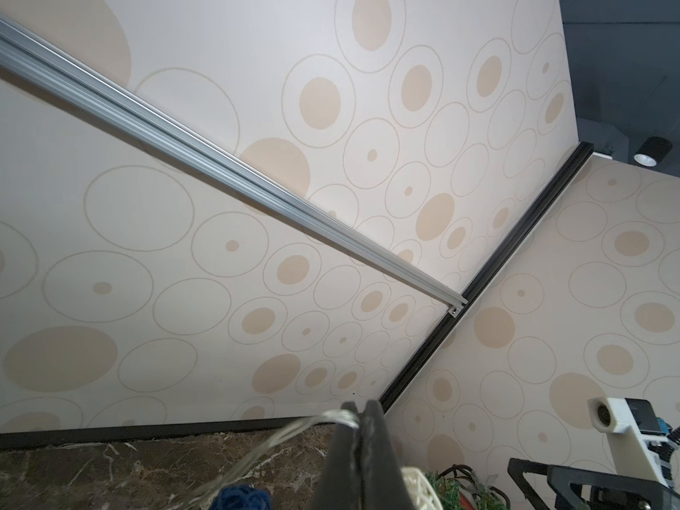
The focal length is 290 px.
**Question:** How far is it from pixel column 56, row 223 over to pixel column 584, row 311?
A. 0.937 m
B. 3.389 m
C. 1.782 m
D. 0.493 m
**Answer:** A

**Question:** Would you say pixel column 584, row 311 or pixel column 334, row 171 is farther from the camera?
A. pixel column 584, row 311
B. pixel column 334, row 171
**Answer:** A

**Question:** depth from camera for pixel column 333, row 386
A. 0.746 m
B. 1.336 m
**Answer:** A

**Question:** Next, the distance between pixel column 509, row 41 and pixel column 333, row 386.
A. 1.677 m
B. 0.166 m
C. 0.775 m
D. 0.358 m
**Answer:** C

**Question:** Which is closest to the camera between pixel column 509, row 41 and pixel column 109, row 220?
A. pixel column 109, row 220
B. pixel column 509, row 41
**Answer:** A

